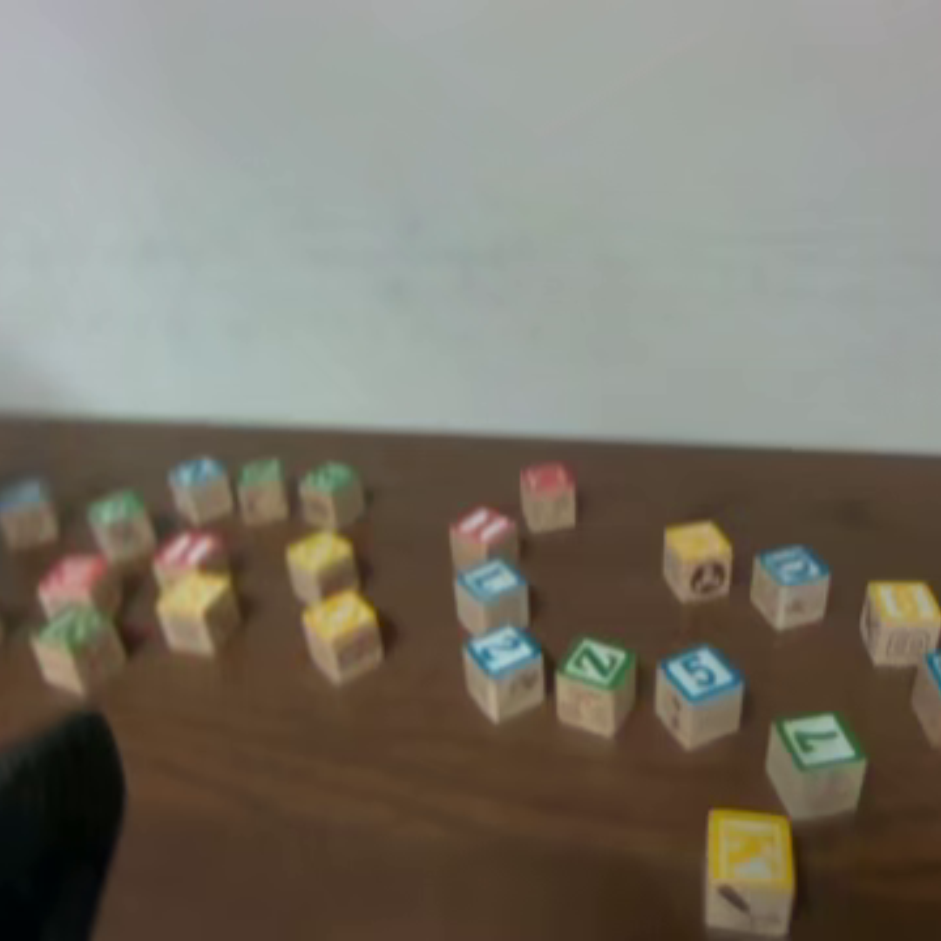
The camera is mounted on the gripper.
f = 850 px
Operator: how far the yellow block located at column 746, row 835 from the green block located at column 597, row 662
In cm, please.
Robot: 11cm.
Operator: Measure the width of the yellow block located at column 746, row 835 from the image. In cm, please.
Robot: 3cm.
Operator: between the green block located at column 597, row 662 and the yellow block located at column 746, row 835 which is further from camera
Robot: The green block.
